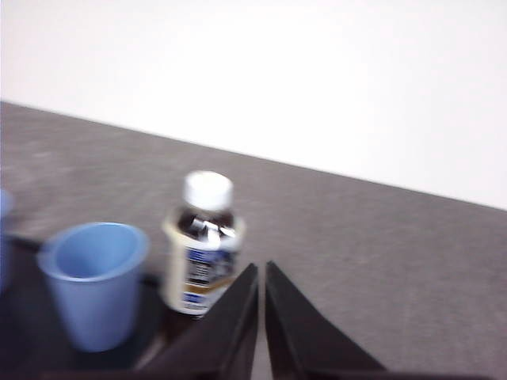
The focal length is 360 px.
The dark bottle is approximately 2.3 in in width.
At its longest, the dark bottle measures roughly 4.6 in.
distance from the cup at [95, 281] to the dark bottle at [205, 242] is roughly 4.2 in
